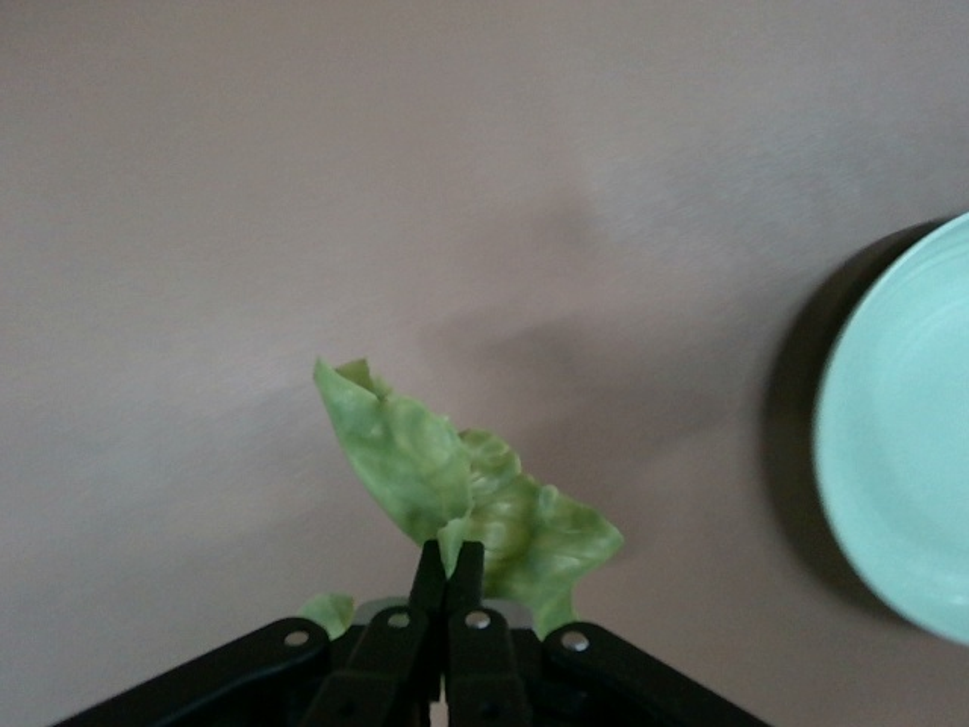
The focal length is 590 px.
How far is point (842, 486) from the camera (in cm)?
25.7
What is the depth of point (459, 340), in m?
0.264
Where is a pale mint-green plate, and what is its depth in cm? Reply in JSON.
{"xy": [894, 397], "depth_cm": 25.7}
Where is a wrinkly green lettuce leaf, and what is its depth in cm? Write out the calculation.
Pixel: (451, 485)
Edges: (318, 386), (574, 582)
Span in the image = sqrt((574 - 318)^2 + (582 - 386)^2) = 322 px
Real span: about 8.3 cm
Distance = focal length * real span / span in the image = 590 * 8.3 / 322 = 15.2 cm
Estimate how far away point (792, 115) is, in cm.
25.7
